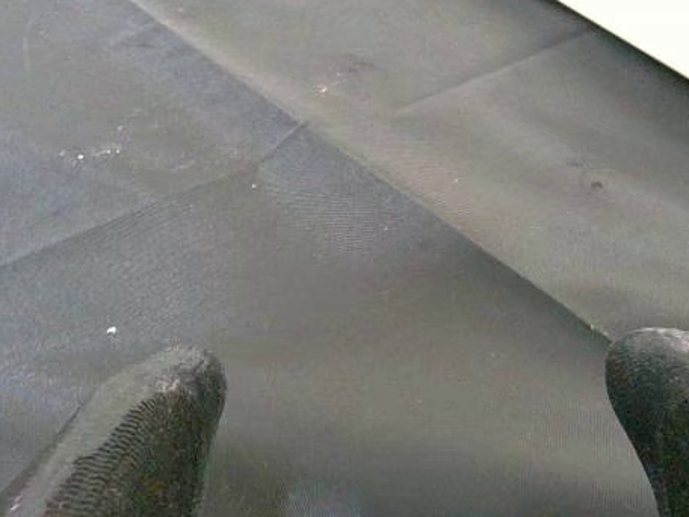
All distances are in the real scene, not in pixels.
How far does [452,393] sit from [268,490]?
46mm

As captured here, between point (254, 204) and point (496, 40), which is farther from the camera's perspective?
point (496, 40)

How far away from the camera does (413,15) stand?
278mm

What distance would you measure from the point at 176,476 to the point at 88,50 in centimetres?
22.3

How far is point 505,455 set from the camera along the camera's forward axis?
12.6 centimetres

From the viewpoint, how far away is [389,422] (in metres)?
0.13

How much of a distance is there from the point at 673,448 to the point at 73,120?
0.21 meters

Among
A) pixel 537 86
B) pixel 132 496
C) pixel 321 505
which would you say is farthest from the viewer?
pixel 537 86

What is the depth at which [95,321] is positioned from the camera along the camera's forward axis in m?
0.15

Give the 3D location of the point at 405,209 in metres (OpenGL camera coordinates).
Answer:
(0.018, 0.014, -0.183)

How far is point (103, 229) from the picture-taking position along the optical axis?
0.18 meters

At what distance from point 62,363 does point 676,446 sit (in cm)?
12.9

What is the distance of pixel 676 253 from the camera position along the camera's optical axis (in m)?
0.17

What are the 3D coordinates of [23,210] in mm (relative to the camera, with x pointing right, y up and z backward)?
(-93, 14, -184)

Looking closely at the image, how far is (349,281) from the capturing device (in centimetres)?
16.4

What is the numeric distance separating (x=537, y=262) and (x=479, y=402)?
5.0 centimetres

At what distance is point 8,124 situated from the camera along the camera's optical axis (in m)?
0.22

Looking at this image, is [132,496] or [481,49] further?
[481,49]

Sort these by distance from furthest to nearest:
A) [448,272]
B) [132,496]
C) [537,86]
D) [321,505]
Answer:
[537,86], [448,272], [321,505], [132,496]

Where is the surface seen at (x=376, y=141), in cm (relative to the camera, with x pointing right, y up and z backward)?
(1.1, 3.9, -20.8)

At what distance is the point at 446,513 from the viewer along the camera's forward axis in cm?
11.7

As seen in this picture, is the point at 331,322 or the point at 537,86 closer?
the point at 331,322
